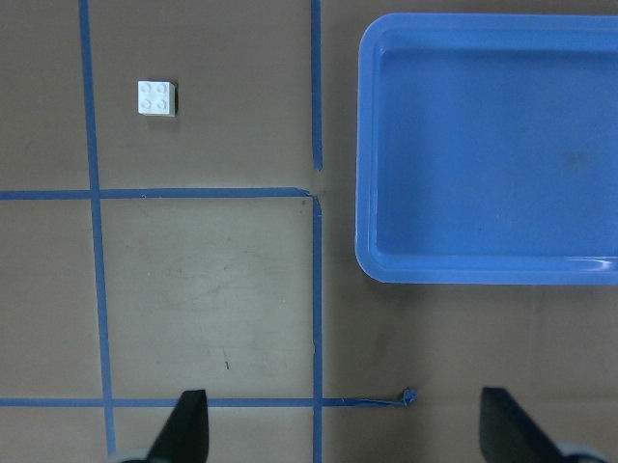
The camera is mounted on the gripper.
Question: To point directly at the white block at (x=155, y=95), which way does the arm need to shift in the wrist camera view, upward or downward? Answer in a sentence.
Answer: It has to go up to point at the white block at (x=155, y=95).

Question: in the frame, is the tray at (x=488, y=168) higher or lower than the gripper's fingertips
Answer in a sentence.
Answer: The tray at (x=488, y=168) is higher in the frame.

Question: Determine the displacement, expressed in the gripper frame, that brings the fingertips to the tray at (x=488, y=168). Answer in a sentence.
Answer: In the end effector's own frame, reaching the tray at (x=488, y=168) takes a move of 17.3 cm right, 9.0 cm up and 32.9 cm forward.

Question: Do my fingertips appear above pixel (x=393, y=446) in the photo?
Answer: Yes.

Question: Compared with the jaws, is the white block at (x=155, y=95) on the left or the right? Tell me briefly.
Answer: Left, I think.

